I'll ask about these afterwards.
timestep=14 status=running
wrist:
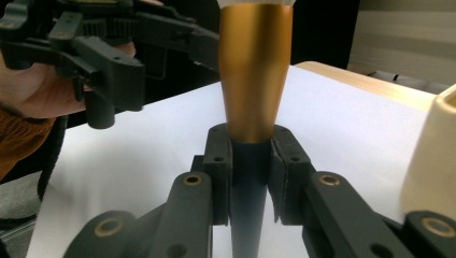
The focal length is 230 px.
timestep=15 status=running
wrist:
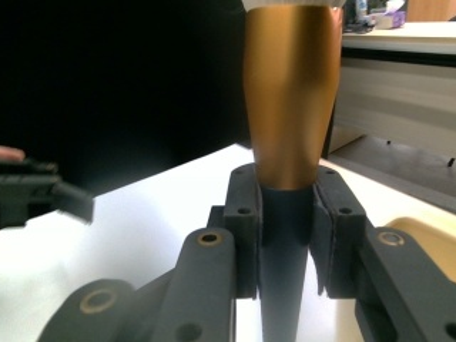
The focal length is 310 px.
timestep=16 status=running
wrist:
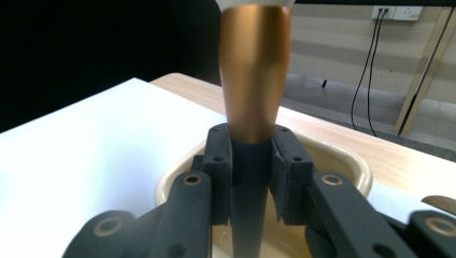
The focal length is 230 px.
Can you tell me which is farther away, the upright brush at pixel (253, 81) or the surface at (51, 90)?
The surface at (51, 90) is more distant.

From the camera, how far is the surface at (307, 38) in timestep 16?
Around 1.290 m.

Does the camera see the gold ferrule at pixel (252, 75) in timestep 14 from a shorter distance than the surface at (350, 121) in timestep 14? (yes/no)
Yes.

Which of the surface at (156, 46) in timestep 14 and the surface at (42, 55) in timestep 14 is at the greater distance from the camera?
That would be the surface at (156, 46) in timestep 14.

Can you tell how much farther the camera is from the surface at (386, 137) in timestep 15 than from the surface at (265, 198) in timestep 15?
1.402 m, approximately.

